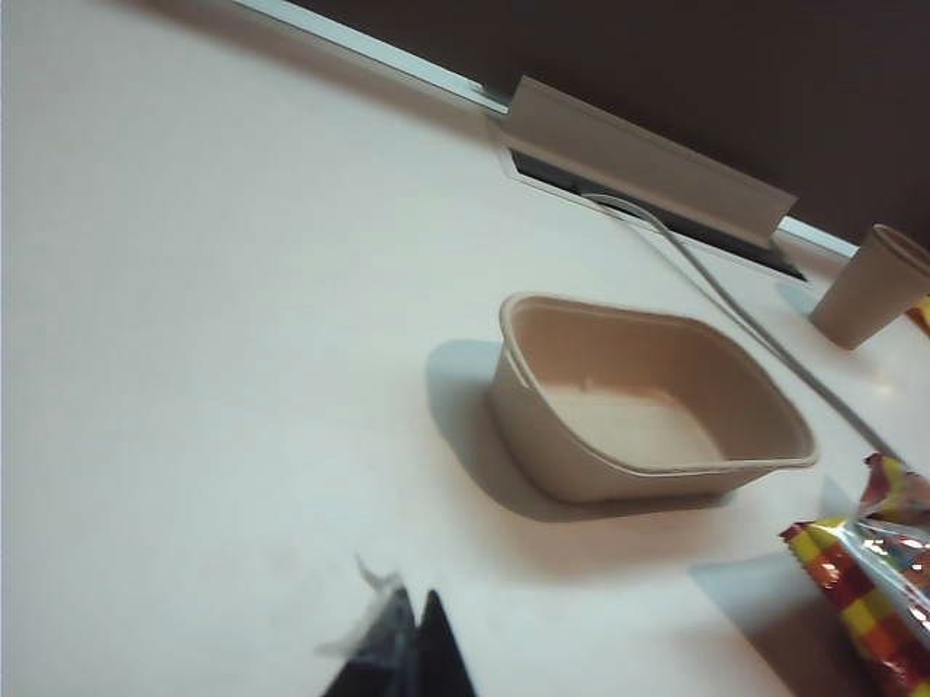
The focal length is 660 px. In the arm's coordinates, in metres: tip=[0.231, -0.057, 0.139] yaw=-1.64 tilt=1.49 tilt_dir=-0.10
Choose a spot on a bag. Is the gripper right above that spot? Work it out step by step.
Bag: pixel (872, 596)
Where the gripper would land: below the image
Error right in the image ≈ 0.214 m
Error up in the image ≈ 0.113 m
Image right, in the arm's axes = (cos(yaw), sin(yaw)) = (cos(-1.64), sin(-1.64)) = (-0.069, -0.998)
Image up, in the arm's axes = (-sin(yaw), cos(yaw)) = (0.998, -0.069)
Move = error right × image right + error up × image up = 0.214 × (-0.069, -0.998) + 0.113 × (0.998, -0.069) = (0.098, -0.221) m
Goal = tip + move = (0.231, -0.057) + (0.098, -0.221) = (0.329, -0.278) m
Distance to move = √(0.098² + (-0.221)²) = 0.242 m
Lined up (within 0.02 m)? 0.242 ≥ 0.02, so no
